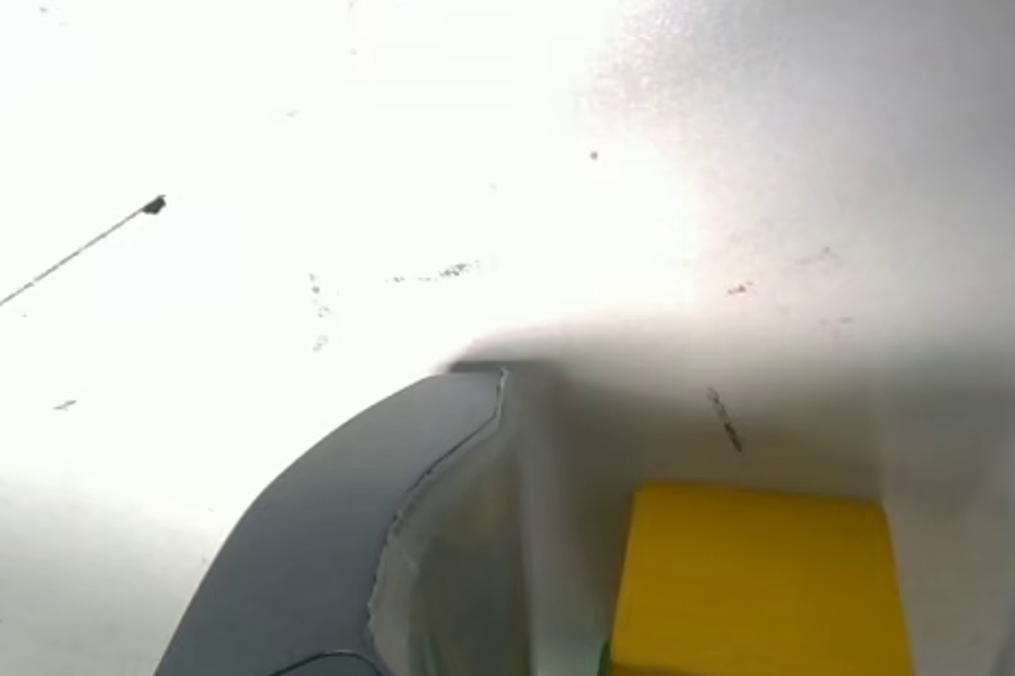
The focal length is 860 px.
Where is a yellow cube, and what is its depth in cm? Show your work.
Location: (760, 604)
Edge pixels: (618, 595), (905, 627)
Apparent size = √((905 − 618)² + (627 − 595)²) = 289 px
Physical size ≈ 3.8 cm
Distance from the camera = focal length × physical size / apparent size = 860 × 3.8 / 289 = 11.3 cm
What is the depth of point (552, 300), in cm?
12.8
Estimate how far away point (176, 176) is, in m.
0.128
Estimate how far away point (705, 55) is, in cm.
10.3
